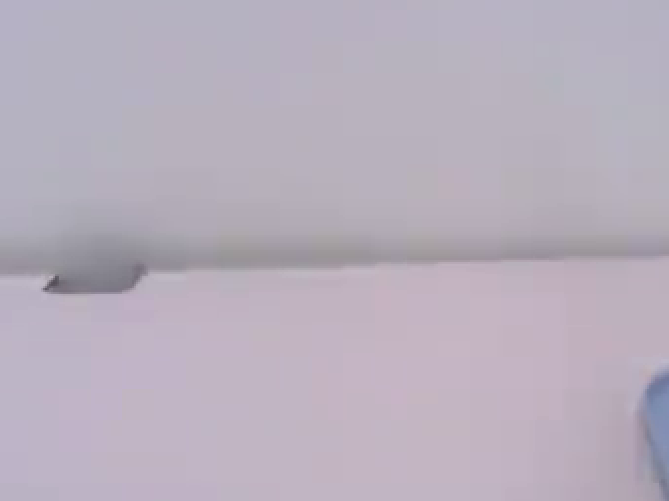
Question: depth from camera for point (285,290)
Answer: About 559 mm from the camera.

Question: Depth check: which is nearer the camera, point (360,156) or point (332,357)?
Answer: That's point (332,357).

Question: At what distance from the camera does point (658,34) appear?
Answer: Around 508 mm.

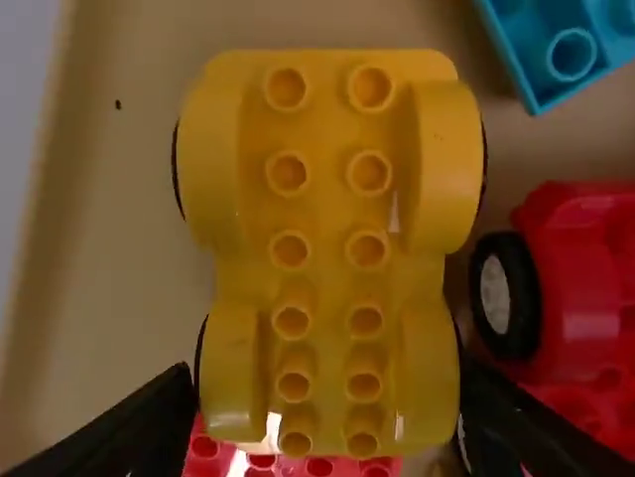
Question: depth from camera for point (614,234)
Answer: About 72 mm from the camera.

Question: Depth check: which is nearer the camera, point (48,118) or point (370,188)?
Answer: That's point (370,188).

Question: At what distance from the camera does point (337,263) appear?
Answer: Around 84 mm.

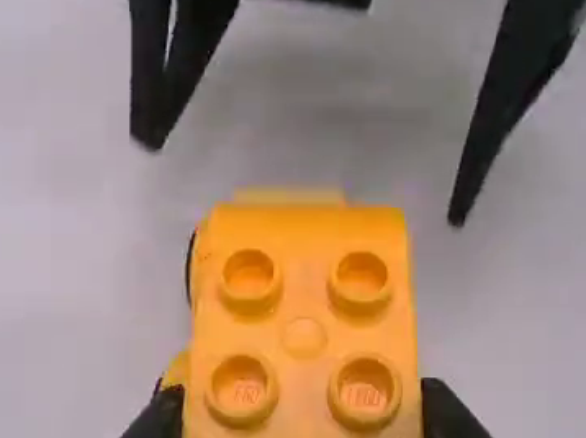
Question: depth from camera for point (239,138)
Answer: About 256 mm from the camera.

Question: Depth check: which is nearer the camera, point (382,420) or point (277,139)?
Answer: That's point (382,420).

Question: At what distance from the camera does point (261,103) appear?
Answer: Around 267 mm.

